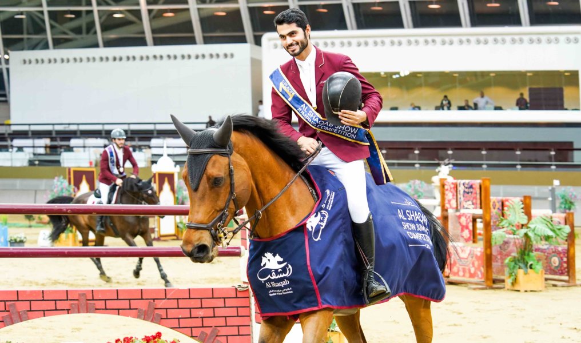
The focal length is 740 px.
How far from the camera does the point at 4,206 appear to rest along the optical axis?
442 cm

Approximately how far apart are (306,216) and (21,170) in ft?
70.1

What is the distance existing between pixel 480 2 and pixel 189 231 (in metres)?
24.9

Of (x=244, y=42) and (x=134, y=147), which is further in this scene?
(x=244, y=42)

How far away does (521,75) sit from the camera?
79.9 ft

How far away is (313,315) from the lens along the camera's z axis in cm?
356

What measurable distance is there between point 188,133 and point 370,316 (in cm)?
517

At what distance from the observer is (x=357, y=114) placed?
3.73 m

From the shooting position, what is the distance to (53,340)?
6637 millimetres

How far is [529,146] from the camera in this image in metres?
24.0

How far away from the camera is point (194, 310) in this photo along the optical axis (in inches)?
177

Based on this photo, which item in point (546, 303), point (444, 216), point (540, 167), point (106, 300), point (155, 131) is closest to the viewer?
point (106, 300)

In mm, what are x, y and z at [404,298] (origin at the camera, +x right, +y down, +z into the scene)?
(716, 803, 4680)

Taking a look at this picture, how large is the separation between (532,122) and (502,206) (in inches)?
597

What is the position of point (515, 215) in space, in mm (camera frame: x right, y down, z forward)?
(2957, 582, 9742)

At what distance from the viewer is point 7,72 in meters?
32.4

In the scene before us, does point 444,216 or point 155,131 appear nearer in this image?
point 444,216

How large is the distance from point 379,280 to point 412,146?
20324mm

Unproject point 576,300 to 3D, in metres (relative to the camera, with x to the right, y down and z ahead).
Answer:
(3.39, 1.53, 8.80)

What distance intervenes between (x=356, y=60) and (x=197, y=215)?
74.7 ft

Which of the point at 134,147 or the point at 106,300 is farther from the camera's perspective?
the point at 134,147

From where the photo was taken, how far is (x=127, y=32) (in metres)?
30.0

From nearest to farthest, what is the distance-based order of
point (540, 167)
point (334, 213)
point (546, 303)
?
1. point (334, 213)
2. point (546, 303)
3. point (540, 167)
